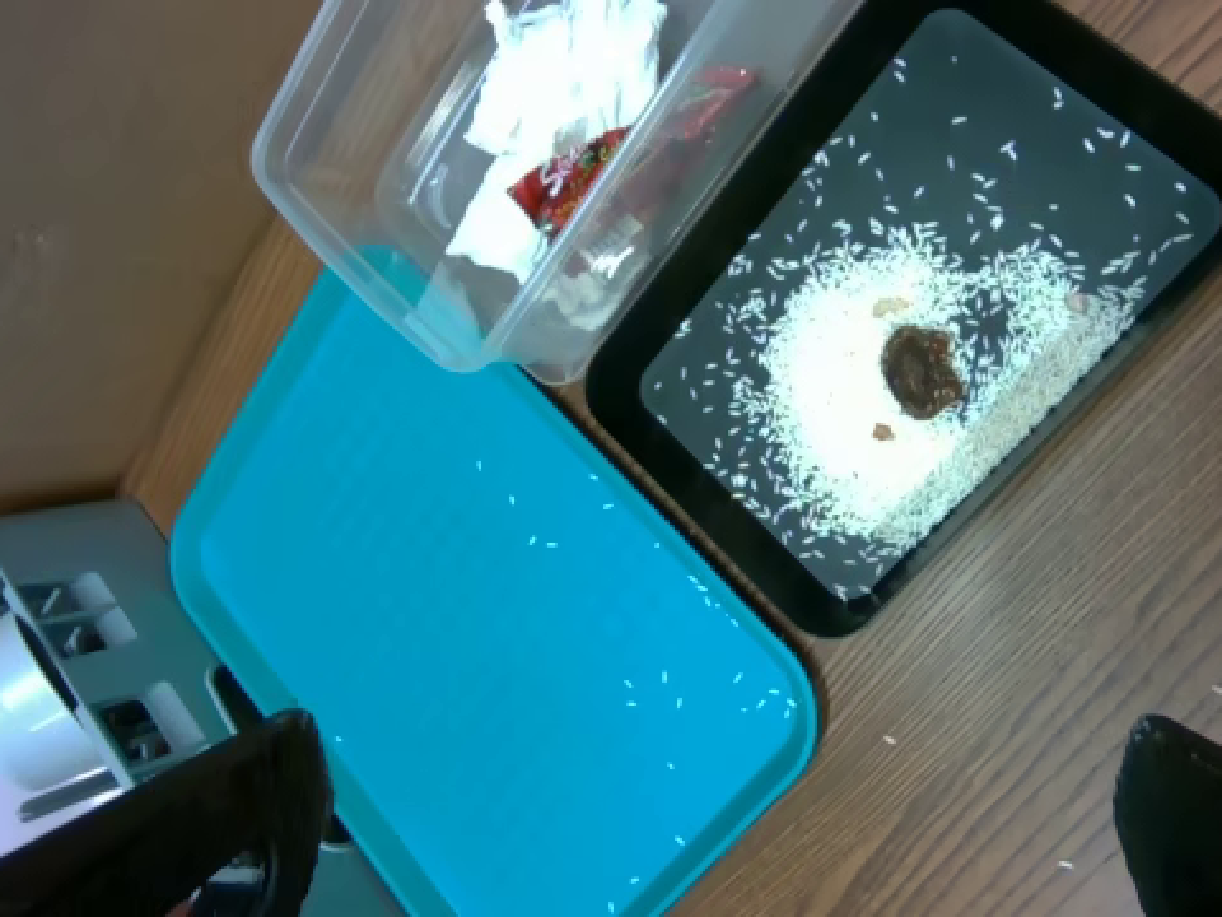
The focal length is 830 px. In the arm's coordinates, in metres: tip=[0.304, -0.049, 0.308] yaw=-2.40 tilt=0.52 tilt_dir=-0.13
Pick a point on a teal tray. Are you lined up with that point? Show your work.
Teal tray: pixel (446, 589)
Going straight down, the gripper lands at: (956, 506)
Error right in the picture ≈ -0.300 m
Error up in the picture ≈ -0.063 m
Picture right, in the arm's axes = (cos(yaw), sin(yaw)) = (cos(-2.40), sin(-2.40)) = (-0.737, -0.675)
Picture up, in the arm's axes = (-sin(yaw), cos(yaw)) = (0.675, -0.737)
Move = error right × picture right + error up × picture up = -0.300 × (-0.737, -0.675) + (-0.063) × (0.675, -0.737) = (0.179, 0.249) m
New position = tip + move = (0.304, -0.049) + (0.179, 0.249) = (0.483, 0.200) m
Distance to move = √(0.179² + 0.249²) = 0.307 m
Lined up (within 0.02 m)? 0.307 ≥ 0.02, so no
